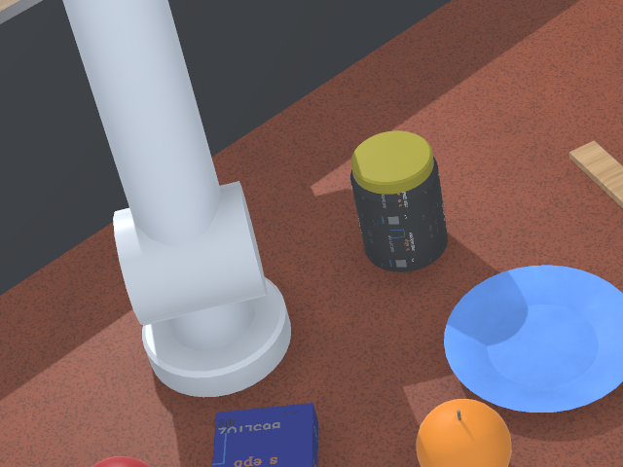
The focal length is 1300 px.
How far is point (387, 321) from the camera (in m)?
1.190
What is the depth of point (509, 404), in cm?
107.8
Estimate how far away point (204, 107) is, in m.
1.437
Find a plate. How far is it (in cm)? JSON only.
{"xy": [538, 339], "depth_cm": 113.9}
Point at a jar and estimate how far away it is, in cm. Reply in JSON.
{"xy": [398, 201], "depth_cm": 116.2}
